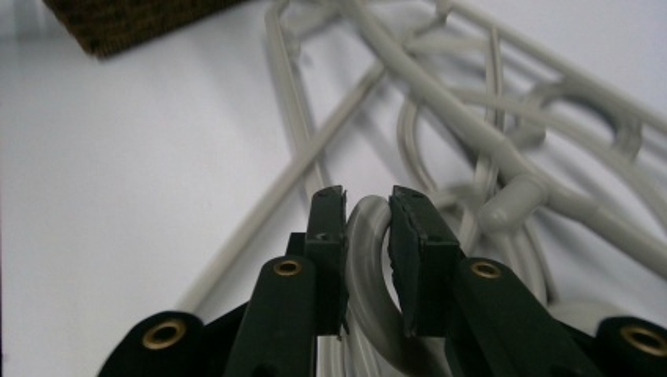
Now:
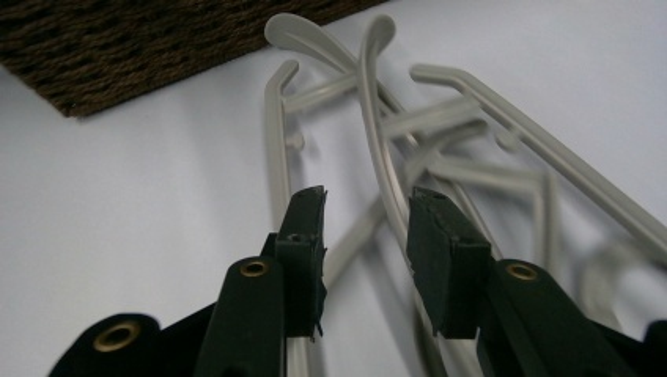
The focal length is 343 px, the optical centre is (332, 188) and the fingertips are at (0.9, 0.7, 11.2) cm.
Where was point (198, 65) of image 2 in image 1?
[204, 9]
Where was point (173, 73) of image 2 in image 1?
[183, 15]
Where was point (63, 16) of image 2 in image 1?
out of view
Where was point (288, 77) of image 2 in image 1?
[284, 4]
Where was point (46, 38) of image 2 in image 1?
out of view
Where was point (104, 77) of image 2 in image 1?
[125, 17]
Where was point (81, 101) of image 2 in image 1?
[104, 39]
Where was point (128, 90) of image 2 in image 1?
[144, 30]
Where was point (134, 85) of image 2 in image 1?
[150, 26]
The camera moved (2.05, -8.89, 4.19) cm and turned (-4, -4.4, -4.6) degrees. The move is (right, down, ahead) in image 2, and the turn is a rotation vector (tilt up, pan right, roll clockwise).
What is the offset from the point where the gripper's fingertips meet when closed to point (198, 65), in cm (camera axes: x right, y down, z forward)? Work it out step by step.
Match in image 1: (204, 9)
Lens distortion: small
Corrected for the turn = (204, 9) rotated by (4, 4.4, 4.6) degrees = (244, -27)
Parallax in y = -27 - 65 = -92 px
Pixels from centre = -27 - 188 = -215 px
Depth = (focal length · move down - pixels from centre · move ahead) / parallax = (343 · (-8.89) - (-215) · 4.19) / (-92) = (-3049.27 - (-900.85)) / (-92) = -2148.42 / (-92) = 23.4 cm
Right of the camera = (x - centre x) · depth / focal length = (198 - 332) · 23.4 / 343 = -9.1 cm
Down from the camera = (y - centre y) · depth / focal length = (65 - 188) · 23.4 / 343 = -8.4 cm
Offset = (right, down, depth) - fingertips = (-9.1, -8.4, 23.4) - (0.9, 0.7, 11.2) = (-10.0, -9.1, 12.2) cm
Between the fingers? no
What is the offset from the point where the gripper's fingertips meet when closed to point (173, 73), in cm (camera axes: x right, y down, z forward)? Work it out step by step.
Match in image 1: (183, 15)
Lens distortion: small
Corrected for the turn = (183, 15) rotated by (4, 4.4, 4.6) degrees = (223, -21)
Parallax in y = -21 - 73 = -94 px
Pixels from centre = -21 - 188 = -209 px
Depth = (focal length · move down - pixels from centre · move ahead) / parallax = (343 · (-8.89) - (-209) · 4.19) / (-94) = (-3049.27 - (-875.71)) / (-94) = -2173.56 / (-94) = 23.1 cm
Right of the camera = (x - centre x) · depth / focal length = (173 - 332) · 23.1 / 343 = -10.7 cm
Down from the camera = (y - centre y) · depth / focal length = (73 - 188) · 23.1 / 343 = -7.7 cm
Offset = (right, down, depth) - fingertips = (-10.7, -7.7, 23.1) - (0.9, 0.7, 11.2) = (-11.6, -8.4, 11.9) cm
Between the fingers? no
